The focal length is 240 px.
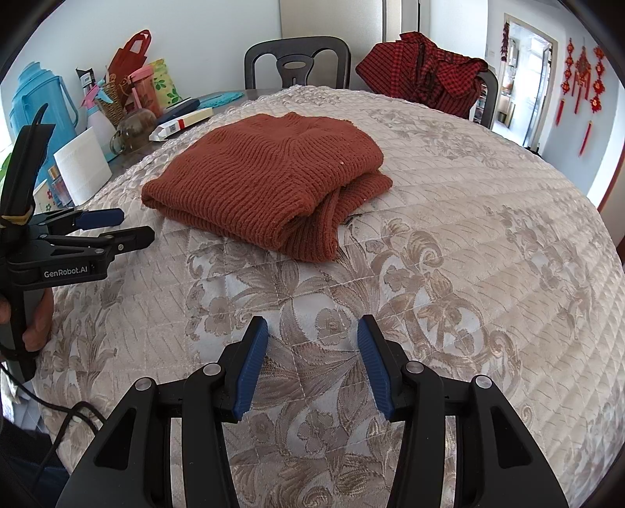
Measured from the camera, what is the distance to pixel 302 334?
0.123 meters

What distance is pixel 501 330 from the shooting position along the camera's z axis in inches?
4.43

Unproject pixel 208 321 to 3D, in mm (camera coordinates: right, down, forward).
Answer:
(-59, 34, 128)

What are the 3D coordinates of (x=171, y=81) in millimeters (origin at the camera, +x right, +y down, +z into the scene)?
(-471, -614, 534)

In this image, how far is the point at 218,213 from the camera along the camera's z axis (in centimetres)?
14.7

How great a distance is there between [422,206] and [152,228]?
24.0 centimetres

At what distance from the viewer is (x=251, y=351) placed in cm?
9.0

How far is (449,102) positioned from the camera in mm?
523

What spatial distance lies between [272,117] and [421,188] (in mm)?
191

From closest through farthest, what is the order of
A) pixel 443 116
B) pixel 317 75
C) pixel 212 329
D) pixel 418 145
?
pixel 212 329
pixel 418 145
pixel 443 116
pixel 317 75

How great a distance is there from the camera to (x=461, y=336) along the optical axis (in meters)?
0.114

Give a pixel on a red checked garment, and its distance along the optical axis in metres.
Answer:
(426, 74), 0.505 metres

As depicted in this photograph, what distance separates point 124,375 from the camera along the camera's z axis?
10.1cm

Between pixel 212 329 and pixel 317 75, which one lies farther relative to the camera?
pixel 317 75

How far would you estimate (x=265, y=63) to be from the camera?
66.1 cm

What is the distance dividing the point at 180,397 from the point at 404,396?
0.076 meters

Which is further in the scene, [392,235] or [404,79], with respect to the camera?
[404,79]

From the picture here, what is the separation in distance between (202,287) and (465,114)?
817 millimetres

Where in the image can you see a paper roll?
(82,164)

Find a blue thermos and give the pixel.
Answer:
[37, 106]
